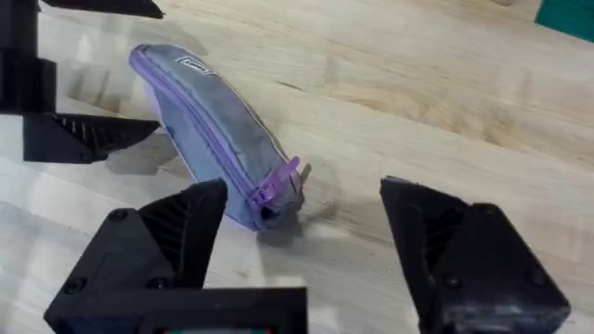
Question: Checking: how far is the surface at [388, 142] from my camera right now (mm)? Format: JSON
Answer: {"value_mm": 365}

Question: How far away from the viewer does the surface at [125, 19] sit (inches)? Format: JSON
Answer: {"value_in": 16.4}

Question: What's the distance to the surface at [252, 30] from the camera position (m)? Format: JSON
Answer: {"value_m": 0.399}

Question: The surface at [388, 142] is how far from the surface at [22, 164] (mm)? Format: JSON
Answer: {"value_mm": 420}

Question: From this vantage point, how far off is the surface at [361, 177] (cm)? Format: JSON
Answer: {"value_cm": 36.1}

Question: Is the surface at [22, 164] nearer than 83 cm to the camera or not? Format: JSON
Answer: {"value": true}

